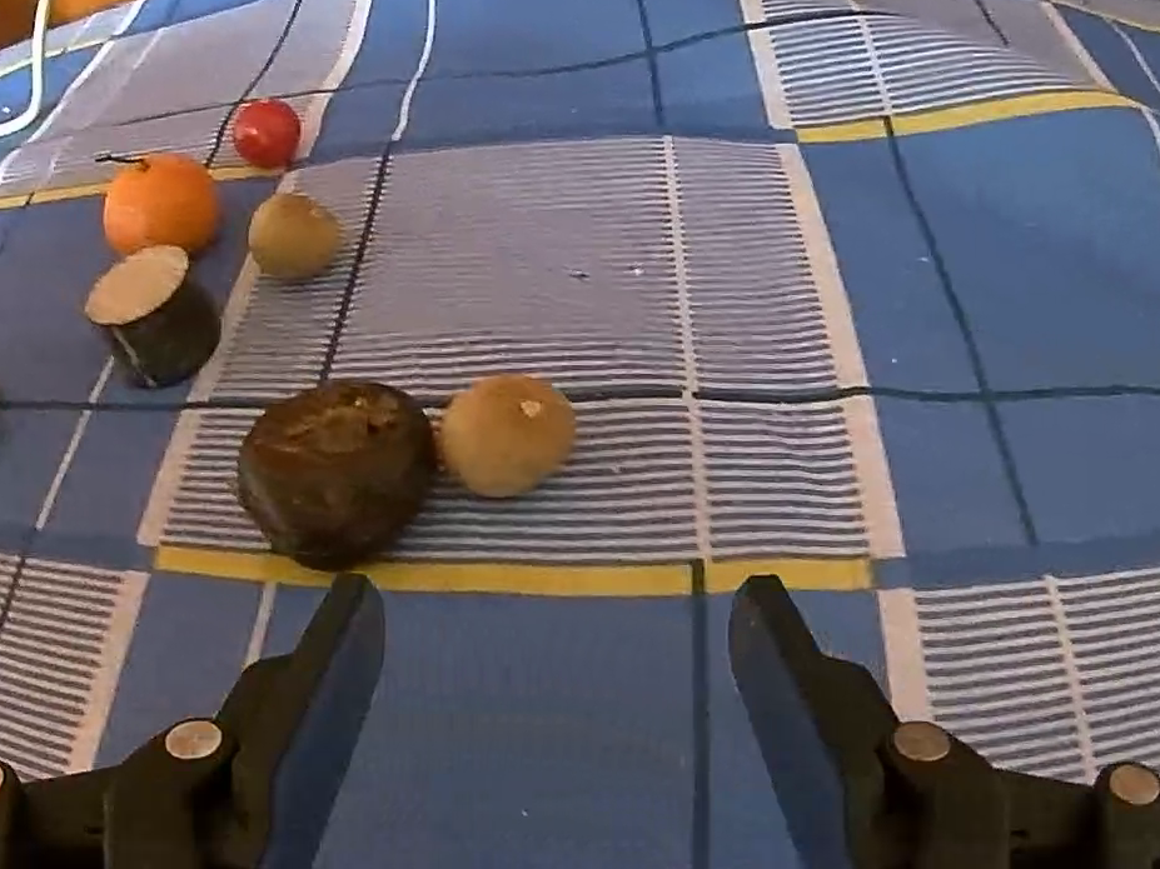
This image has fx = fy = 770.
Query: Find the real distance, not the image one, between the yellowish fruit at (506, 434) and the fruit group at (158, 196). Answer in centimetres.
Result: 14.5 cm
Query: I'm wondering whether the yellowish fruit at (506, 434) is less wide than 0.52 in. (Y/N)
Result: N
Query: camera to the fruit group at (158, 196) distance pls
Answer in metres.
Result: 0.212 m
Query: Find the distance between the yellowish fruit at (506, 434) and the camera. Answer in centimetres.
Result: 15.4 cm
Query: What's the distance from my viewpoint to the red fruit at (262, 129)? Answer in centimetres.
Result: 24.4 cm
